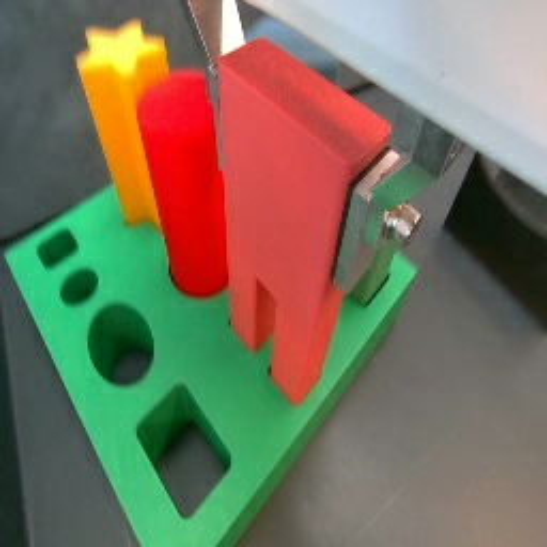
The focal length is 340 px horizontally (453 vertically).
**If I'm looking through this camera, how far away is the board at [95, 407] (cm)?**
Approximately 20.4 centimeters.

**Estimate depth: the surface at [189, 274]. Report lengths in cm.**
Somewhere near 23.1 centimeters.

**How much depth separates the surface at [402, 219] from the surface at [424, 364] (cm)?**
17.9 centimeters behind.

